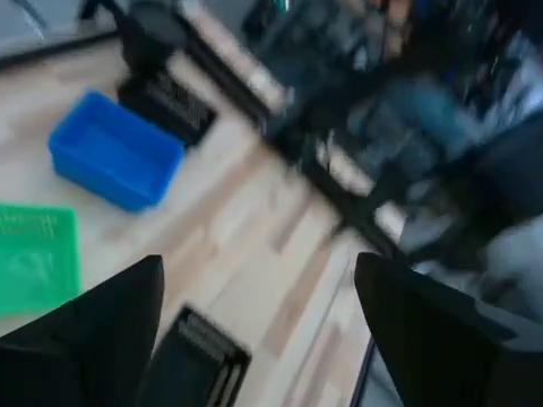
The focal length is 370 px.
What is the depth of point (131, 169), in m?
0.547
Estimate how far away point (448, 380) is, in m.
0.069
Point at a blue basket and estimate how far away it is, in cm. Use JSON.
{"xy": [115, 154], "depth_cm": 54.3}
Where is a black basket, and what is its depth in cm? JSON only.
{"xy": [151, 94], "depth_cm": 62.2}
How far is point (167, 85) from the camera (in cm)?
65.2
